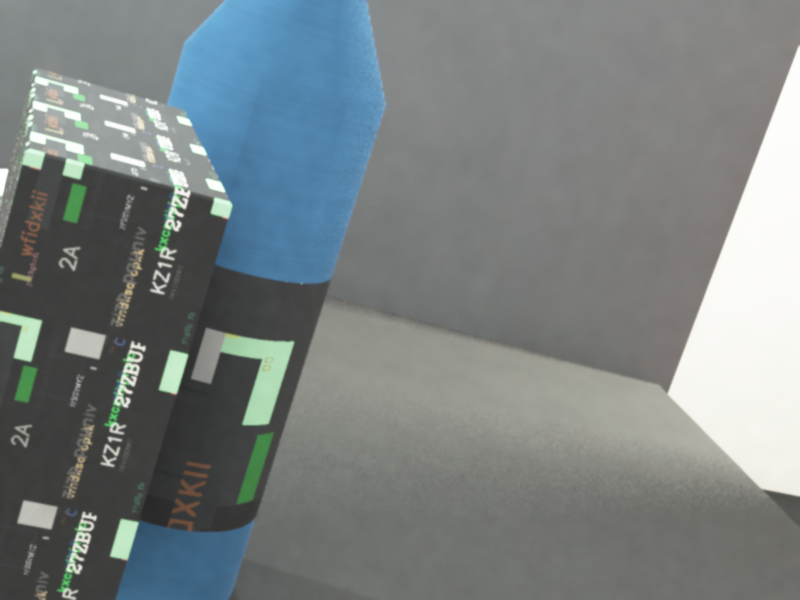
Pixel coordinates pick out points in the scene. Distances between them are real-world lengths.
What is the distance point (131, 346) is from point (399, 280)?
86.9 centimetres

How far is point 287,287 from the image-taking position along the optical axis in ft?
1.91

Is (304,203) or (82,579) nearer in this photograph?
(82,579)

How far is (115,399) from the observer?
0.41 metres

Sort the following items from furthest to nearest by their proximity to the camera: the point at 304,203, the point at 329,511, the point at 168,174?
the point at 329,511
the point at 304,203
the point at 168,174

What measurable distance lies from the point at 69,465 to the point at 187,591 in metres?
0.21

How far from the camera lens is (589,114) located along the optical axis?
125.9 centimetres

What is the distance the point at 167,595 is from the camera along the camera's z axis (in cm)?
60.8

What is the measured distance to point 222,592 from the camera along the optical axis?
63.1cm

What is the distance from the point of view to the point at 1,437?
0.41m

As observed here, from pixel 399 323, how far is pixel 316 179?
683 mm

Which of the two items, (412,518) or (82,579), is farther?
(412,518)

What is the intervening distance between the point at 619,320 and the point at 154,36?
19.32 inches

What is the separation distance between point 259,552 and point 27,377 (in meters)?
0.32

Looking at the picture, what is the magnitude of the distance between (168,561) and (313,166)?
18.0 centimetres

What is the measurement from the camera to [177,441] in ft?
1.93

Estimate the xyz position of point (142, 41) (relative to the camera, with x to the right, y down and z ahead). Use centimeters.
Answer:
(-21.4, -21.5, 118.3)

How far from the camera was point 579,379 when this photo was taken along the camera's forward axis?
1.26 meters

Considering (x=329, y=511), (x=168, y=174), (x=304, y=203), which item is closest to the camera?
(x=168, y=174)

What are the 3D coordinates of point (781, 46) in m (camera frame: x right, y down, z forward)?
(0.341, -0.226, 1.268)

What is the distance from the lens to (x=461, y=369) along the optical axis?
116.7 centimetres

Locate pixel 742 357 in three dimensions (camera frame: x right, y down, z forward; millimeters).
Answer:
(885, 149, 3672)

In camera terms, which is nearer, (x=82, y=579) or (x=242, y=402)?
(x=82, y=579)
